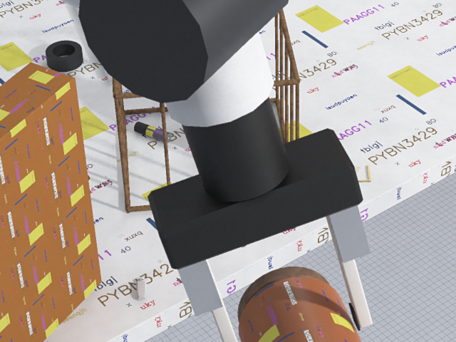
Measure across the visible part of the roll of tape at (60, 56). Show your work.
True size ≈ 5.0 cm
Opposite edges: (45, 56), (82, 56)
Size in pixels = 82 − 45 = 37 px
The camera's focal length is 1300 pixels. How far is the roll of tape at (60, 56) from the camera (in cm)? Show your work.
Distance from the camera = focal length × true size / size in pixels = 1300 × 5.0 / 37 = 175.7 cm
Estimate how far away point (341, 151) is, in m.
0.836
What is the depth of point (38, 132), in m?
1.279
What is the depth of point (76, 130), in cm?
133.8
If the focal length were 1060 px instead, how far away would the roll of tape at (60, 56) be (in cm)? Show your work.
Distance from the camera = focal length × true size / size in pixels = 1060 × 5.0 / 37 = 143.2 cm
